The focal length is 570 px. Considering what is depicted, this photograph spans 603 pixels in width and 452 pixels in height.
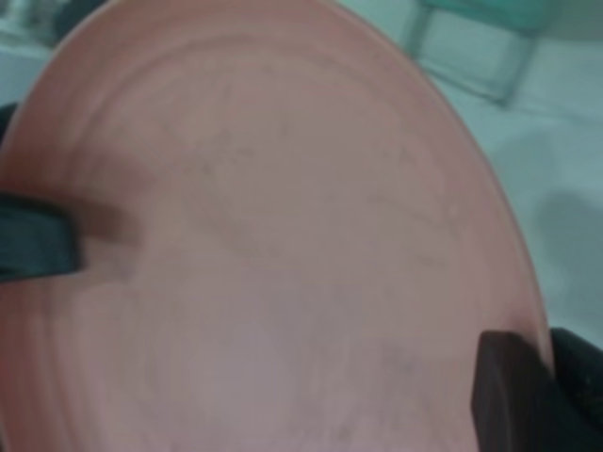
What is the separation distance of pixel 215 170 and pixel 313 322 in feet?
0.18

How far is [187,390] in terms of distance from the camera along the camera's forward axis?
0.615 feet

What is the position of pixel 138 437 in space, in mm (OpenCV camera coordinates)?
(-53, 70, 196)

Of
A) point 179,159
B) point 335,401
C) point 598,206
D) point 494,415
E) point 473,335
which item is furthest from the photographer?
point 598,206

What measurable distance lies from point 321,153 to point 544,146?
165mm

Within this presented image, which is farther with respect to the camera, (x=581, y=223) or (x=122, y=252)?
(x=581, y=223)

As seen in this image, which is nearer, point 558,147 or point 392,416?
point 392,416

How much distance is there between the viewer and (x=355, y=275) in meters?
0.16

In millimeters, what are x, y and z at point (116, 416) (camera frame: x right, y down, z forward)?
(-62, 64, 200)

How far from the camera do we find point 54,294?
21.1 cm

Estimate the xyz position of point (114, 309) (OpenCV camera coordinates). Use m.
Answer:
(-0.064, 0.028, 0.202)

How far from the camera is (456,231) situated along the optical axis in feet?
0.46

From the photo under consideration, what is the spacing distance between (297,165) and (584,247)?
159 millimetres

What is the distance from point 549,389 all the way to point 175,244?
0.12 meters

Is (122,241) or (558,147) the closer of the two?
(122,241)

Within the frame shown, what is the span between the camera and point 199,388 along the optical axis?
185 millimetres

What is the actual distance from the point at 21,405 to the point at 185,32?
14.3 cm

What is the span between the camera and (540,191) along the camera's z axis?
10.86 inches

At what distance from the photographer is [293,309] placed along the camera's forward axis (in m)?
0.17

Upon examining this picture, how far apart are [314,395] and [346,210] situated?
0.178ft

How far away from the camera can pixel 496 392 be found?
0.10 m

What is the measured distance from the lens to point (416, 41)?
357mm

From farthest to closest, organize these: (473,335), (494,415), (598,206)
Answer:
(598,206) > (473,335) > (494,415)
